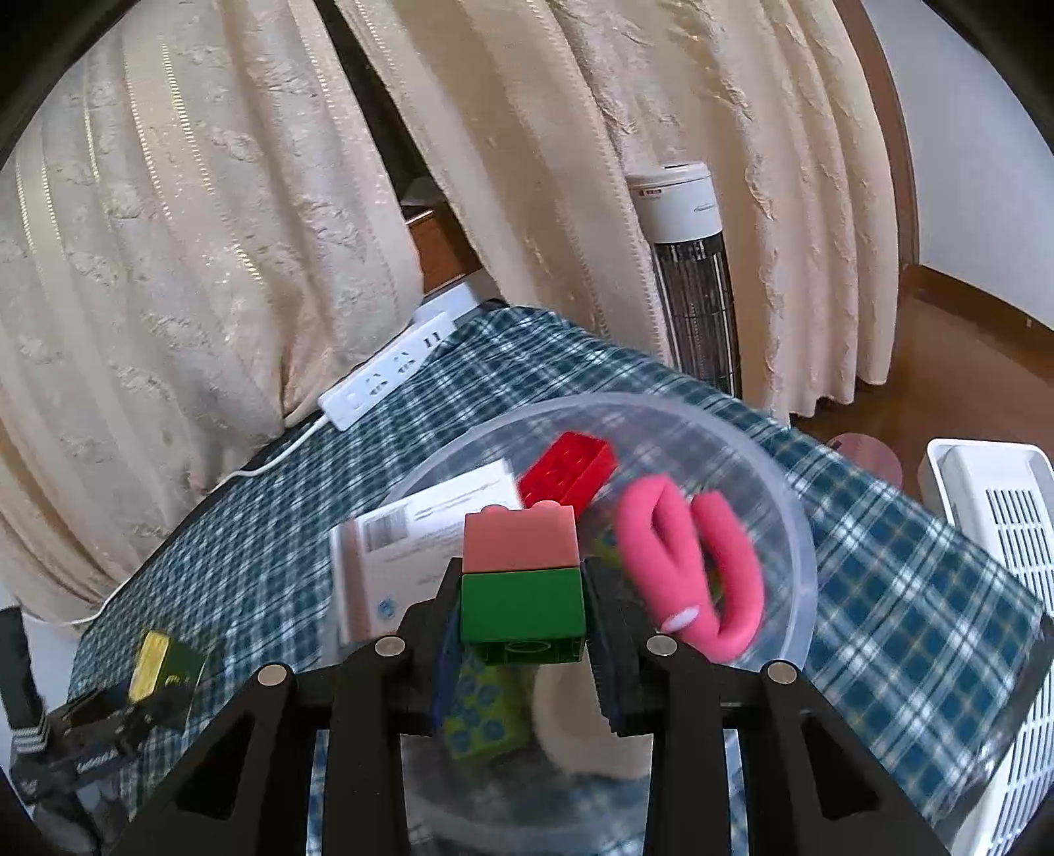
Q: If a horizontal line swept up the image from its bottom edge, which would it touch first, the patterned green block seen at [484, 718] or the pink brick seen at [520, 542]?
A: the patterned green block
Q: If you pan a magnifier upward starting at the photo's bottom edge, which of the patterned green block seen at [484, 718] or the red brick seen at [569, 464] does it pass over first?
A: the patterned green block
